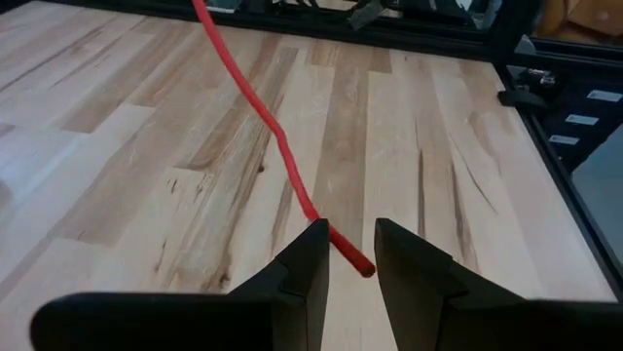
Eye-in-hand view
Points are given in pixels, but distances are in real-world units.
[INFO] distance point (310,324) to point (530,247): 0.254 metres
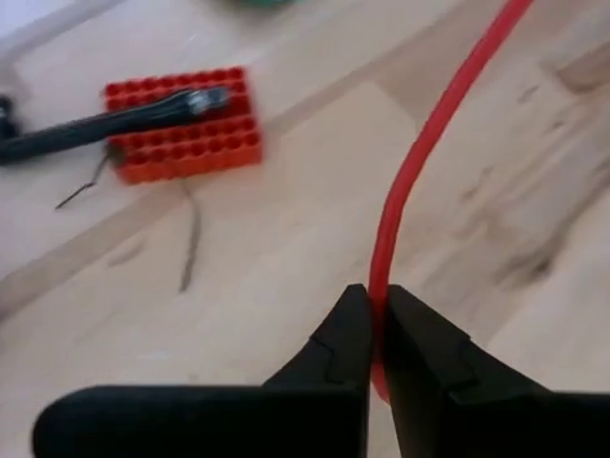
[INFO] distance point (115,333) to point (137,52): 0.140 metres
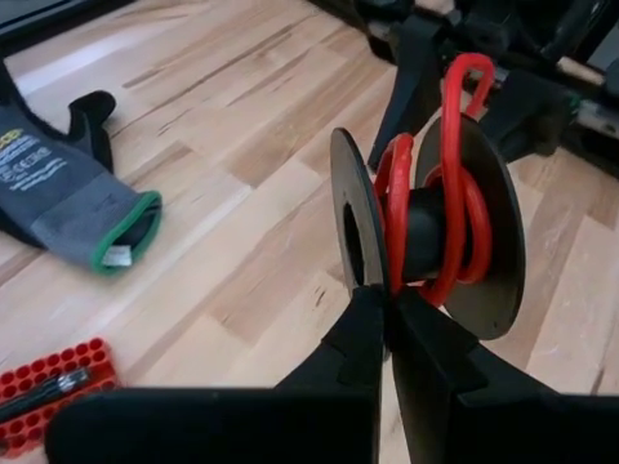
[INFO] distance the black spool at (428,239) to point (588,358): 0.293 metres
